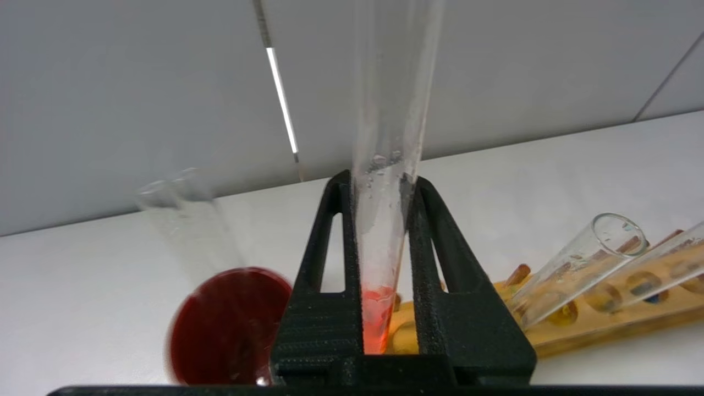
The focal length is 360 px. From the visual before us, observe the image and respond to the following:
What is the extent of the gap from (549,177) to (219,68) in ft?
1.104

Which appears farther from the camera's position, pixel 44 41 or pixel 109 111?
pixel 109 111

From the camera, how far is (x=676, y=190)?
0.354m

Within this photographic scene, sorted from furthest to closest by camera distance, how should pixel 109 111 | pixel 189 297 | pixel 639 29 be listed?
1. pixel 639 29
2. pixel 109 111
3. pixel 189 297

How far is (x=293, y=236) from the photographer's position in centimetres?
34.8

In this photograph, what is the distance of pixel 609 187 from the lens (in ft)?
1.180

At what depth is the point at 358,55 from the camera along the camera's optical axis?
0.289 m

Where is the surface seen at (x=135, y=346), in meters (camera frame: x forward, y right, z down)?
(0.295, -0.179, 0.127)

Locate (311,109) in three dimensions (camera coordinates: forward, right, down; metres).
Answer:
(0.326, -0.034, -0.079)

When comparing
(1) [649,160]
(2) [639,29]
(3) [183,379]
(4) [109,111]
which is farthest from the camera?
(1) [649,160]

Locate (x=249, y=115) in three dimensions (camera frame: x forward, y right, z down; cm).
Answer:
(31.8, -8.8, -7.1)

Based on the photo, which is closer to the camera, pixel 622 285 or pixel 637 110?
pixel 622 285

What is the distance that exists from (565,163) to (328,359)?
0.401 metres

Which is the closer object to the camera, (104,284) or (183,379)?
(183,379)

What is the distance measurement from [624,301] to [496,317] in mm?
192

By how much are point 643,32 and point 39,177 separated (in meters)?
0.568

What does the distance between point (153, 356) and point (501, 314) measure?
12.14 inches

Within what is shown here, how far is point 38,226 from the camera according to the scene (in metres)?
0.372

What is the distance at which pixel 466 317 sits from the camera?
0.244 feet

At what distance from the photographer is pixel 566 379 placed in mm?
262

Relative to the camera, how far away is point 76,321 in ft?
1.021

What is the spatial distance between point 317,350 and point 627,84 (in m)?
0.446

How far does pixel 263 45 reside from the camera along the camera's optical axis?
10.64 inches
